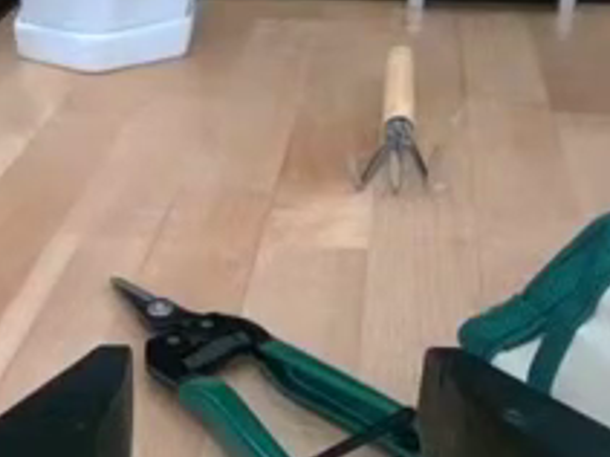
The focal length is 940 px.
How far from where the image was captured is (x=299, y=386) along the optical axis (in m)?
0.335

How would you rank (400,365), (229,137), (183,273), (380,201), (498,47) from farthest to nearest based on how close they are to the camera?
(498,47), (229,137), (380,201), (183,273), (400,365)

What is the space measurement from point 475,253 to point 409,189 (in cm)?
6.2

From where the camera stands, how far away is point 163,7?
2.002 feet

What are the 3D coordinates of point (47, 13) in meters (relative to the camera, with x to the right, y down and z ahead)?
(-0.169, -0.141, 0.596)

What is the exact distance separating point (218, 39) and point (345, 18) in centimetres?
10.4

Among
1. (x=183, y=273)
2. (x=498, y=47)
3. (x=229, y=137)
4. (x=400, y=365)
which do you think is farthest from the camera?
(x=498, y=47)

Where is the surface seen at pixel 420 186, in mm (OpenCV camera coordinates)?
(56, -21, 478)

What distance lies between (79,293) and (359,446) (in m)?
0.142

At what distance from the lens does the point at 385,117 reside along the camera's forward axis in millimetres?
518

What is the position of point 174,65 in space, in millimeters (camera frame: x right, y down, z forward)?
(-88, -109, 621)

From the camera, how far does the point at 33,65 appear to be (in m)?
0.619

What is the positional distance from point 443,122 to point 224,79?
144 mm

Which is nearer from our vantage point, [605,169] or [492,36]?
[605,169]

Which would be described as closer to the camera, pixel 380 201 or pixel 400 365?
pixel 400 365

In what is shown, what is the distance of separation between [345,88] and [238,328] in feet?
0.882

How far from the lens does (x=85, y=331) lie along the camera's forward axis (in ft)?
1.205

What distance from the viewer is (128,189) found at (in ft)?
1.539

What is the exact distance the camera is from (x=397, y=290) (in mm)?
399

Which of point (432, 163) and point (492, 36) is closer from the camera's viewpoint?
point (432, 163)

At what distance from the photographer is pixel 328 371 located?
1.101ft

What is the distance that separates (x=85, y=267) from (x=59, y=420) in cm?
33.5

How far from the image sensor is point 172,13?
619 millimetres
